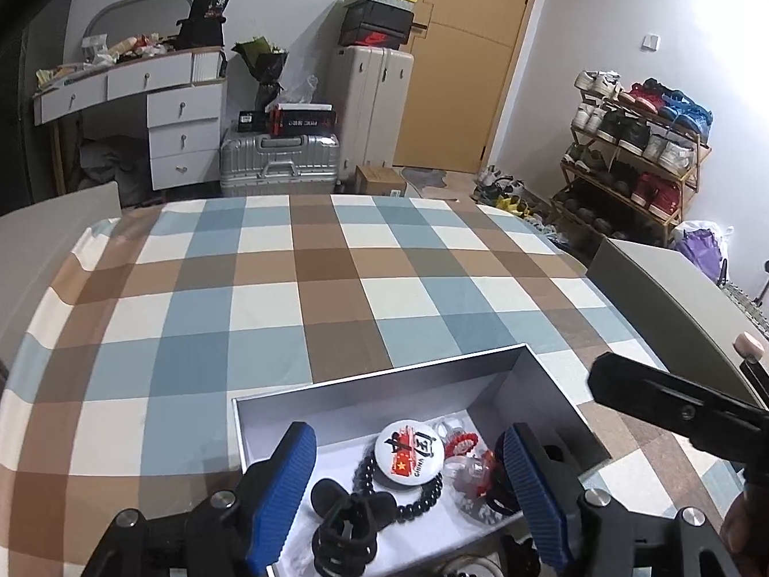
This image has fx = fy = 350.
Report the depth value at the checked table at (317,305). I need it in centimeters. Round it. Seen from the camera, the checked table at (317,305) lies at a depth of 31 cm.
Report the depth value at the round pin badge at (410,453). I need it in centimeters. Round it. Seen from the camera, the round pin badge at (410,453) lies at a depth of 20 cm.
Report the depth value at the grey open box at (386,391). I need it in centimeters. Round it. Seen from the camera, the grey open box at (386,391) lies at a depth of 20 cm.
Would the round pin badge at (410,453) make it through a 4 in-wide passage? Yes
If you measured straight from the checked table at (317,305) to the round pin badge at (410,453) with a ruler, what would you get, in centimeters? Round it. Between the checked table at (317,305) and the round pin badge at (410,453), the distance is 17 cm.
